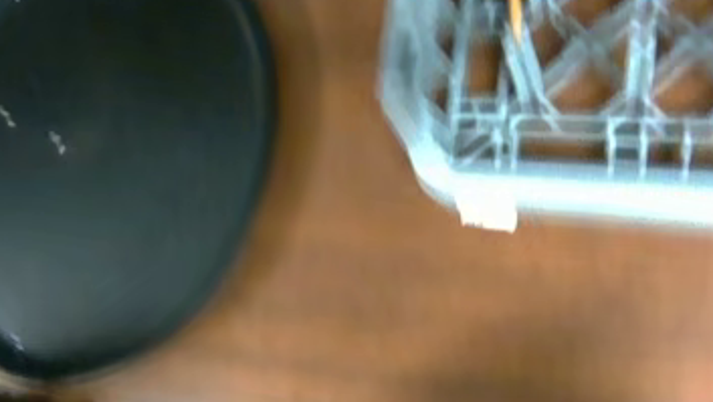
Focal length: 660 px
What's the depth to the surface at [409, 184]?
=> 404 millimetres
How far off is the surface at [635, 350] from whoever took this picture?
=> 344 millimetres
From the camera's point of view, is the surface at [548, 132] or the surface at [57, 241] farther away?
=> the surface at [57, 241]
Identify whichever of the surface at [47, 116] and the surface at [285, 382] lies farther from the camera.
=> the surface at [47, 116]
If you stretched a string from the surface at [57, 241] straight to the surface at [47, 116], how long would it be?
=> 103 millimetres
